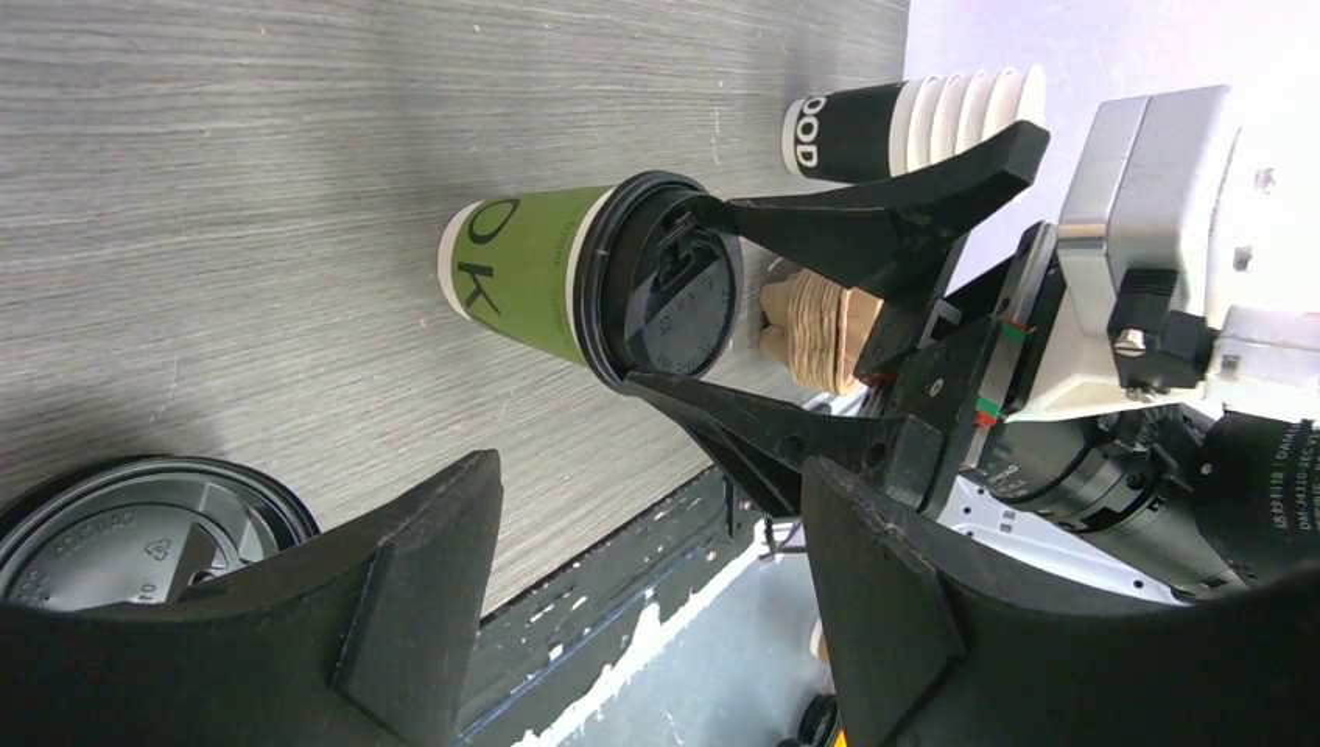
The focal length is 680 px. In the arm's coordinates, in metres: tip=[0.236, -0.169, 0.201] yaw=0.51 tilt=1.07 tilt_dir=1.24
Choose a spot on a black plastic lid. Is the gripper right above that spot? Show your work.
Black plastic lid: pixel (671, 273)
Where the gripper would land: (261, 351)
Gap right in the picture ~ 0.100 m
Gap up in the picture ~ 0.029 m
Picture right, in the arm's axes = (cos(yaw), sin(yaw)) = (cos(0.51), sin(0.51)) = (0.873, 0.488)
Picture up, in the arm's axes = (-sin(yaw), cos(yaw)) = (-0.488, 0.873)
Move = gap right * picture right + gap up * picture up = 0.100 * (0.873, 0.488) + 0.029 * (-0.488, 0.873) = (0.073, 0.074) m
Target = tip + move = (0.236, -0.169) + (0.073, 0.074) = (0.309, -0.095) m
Length of the move = sqrt(0.073**2 + 0.074**2) = 0.104 m
Lined up (within 0.02 m)? 0.104 >= 0.02, so no
